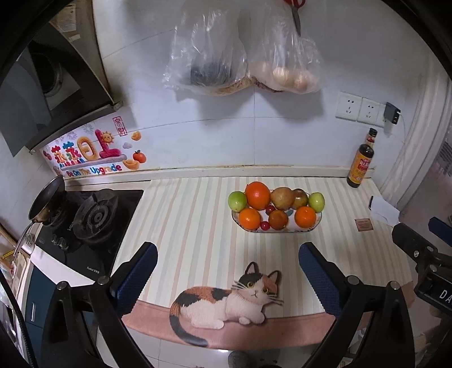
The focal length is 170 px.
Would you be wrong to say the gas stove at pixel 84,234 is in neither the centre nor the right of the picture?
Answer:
No.
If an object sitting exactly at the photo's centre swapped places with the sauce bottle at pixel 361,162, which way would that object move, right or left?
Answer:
Right.
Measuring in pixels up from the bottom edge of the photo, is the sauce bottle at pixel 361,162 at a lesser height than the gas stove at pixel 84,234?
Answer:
No.
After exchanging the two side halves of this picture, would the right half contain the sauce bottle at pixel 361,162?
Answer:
No.
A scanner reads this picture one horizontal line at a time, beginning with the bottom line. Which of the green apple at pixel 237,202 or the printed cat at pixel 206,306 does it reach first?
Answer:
The printed cat.
